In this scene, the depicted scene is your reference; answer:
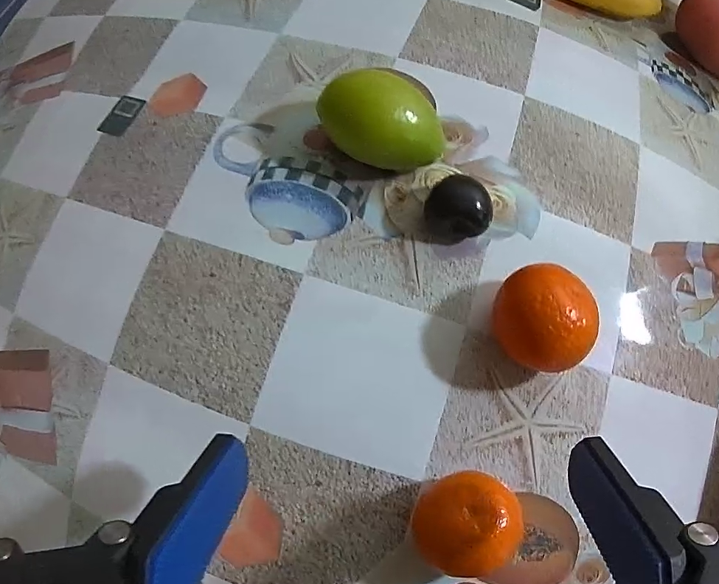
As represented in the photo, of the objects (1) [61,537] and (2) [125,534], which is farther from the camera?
(1) [61,537]

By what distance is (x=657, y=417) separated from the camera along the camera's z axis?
15.8 cm

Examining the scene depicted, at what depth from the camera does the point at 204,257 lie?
17.8cm

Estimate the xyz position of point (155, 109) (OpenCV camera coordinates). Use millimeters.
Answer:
(-105, -93, 201)

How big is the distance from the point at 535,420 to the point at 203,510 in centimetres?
12.7

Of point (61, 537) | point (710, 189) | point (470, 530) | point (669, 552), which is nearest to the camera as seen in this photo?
point (669, 552)

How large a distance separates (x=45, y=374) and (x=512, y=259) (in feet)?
0.686

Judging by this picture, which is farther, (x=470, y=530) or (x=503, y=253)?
(x=503, y=253)

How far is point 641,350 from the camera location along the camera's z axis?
167 millimetres

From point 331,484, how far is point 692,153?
250 millimetres

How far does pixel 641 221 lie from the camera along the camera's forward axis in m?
0.183

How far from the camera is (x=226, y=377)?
16.4cm

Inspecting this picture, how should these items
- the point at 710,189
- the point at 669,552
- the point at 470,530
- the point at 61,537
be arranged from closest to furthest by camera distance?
1. the point at 669,552
2. the point at 470,530
3. the point at 61,537
4. the point at 710,189

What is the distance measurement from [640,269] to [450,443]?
11.7 centimetres

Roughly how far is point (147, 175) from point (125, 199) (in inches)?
0.58

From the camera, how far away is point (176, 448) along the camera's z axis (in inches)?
6.13

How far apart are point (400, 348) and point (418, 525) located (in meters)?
0.066

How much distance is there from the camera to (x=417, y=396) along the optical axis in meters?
0.163

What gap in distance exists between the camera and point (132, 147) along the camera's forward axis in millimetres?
195

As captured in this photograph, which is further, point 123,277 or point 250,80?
point 250,80

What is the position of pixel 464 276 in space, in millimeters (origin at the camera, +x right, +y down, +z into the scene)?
(42, -6, 177)

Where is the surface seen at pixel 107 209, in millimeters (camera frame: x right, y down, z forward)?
(-118, -39, 186)

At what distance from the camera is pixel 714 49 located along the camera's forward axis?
19.8 cm
